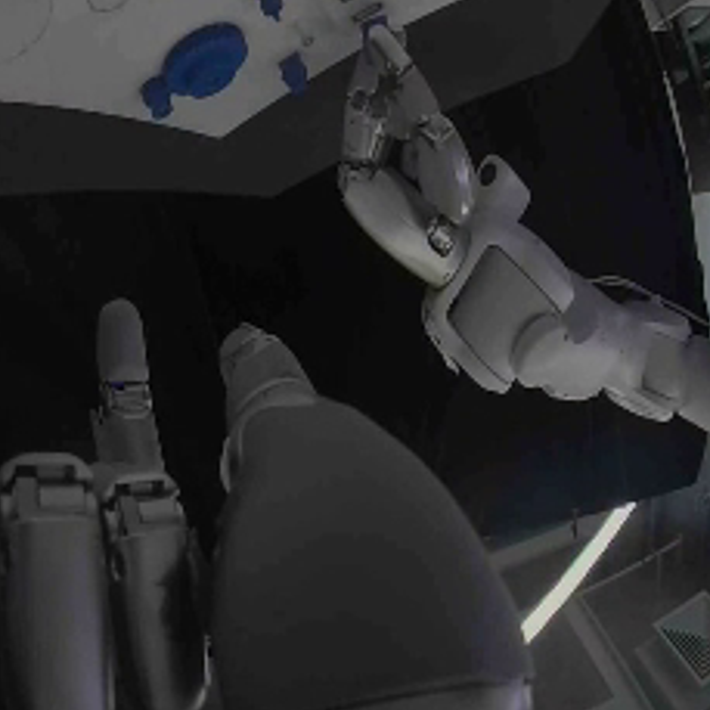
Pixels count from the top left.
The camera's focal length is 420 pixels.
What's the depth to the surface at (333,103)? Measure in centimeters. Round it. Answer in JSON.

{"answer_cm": 49}

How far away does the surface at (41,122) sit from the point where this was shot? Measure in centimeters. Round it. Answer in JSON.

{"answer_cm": 22}

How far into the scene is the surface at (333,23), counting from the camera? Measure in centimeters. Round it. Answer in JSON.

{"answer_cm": 30}

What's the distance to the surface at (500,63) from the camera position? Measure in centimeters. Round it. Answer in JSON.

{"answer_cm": 57}

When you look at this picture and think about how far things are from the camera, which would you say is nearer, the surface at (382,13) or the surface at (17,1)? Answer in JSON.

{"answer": "surface at (17,1)"}

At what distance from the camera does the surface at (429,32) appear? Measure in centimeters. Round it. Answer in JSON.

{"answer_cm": 40}

